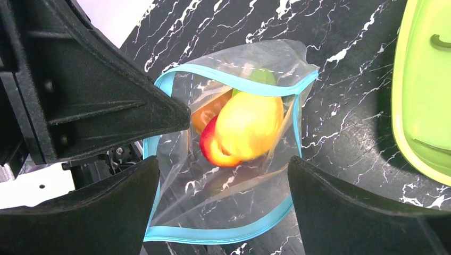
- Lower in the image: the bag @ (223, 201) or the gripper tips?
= the bag @ (223, 201)
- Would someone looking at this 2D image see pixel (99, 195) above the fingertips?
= no
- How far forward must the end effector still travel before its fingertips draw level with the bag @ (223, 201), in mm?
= 79
